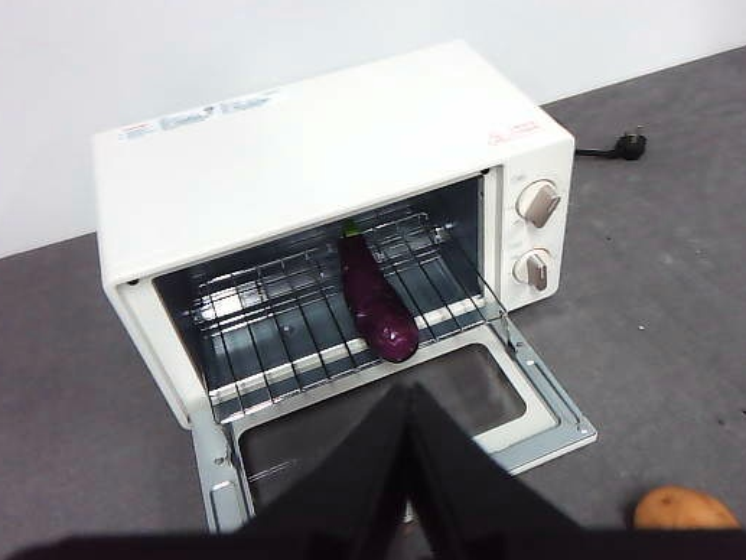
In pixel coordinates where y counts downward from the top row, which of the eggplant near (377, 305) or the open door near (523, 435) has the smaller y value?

the eggplant

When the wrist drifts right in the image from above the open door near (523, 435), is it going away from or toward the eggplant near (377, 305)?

away from

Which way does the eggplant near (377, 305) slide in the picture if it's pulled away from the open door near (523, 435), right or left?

left

